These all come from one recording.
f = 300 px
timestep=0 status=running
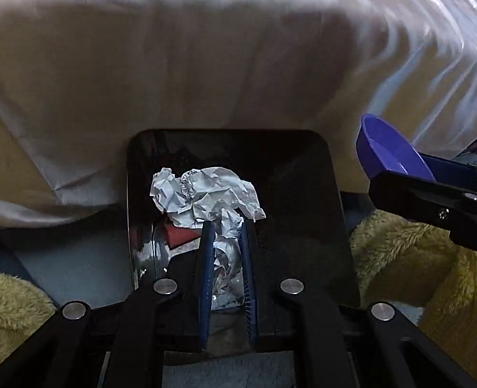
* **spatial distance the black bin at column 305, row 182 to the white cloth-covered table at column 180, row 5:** 200 millimetres
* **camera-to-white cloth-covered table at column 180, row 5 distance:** 111 millimetres
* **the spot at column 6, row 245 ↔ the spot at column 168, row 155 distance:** 347 millimetres
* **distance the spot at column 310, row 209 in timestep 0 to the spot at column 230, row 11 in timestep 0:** 192 millimetres
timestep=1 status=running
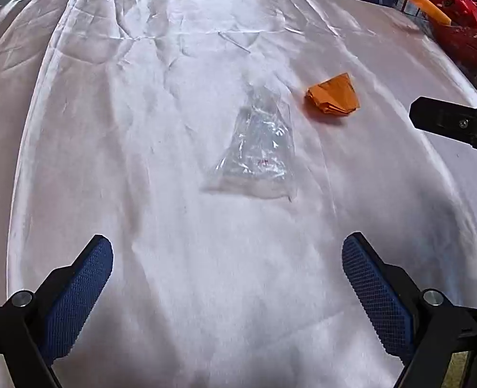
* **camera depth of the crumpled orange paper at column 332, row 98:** 247 millimetres
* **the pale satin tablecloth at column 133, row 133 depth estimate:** 211 millimetres
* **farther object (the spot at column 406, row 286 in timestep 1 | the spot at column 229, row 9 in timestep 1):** the spot at column 229, row 9 in timestep 1
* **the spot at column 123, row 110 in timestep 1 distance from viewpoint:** 219 millimetres
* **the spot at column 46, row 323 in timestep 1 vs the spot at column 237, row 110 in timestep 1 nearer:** the spot at column 46, row 323 in timestep 1
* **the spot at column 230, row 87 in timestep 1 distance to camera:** 254 millimetres
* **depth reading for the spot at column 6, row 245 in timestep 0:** 354 millimetres
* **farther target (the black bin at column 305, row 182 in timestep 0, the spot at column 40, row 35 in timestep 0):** the black bin at column 305, row 182 in timestep 0
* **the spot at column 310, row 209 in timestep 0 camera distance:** 269 millimetres
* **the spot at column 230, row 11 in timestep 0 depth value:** 121 millimetres
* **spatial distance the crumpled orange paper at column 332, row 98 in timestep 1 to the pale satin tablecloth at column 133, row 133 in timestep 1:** 174 millimetres
